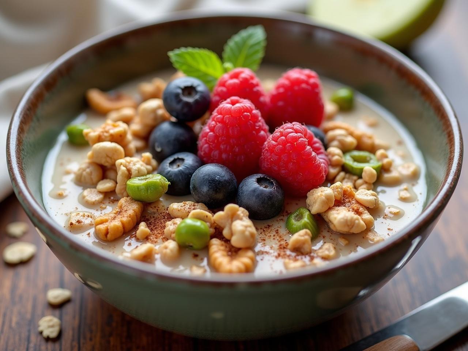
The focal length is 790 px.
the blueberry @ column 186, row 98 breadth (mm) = 16
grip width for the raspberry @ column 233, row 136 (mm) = 21
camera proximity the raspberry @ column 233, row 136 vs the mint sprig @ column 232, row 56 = raspberry
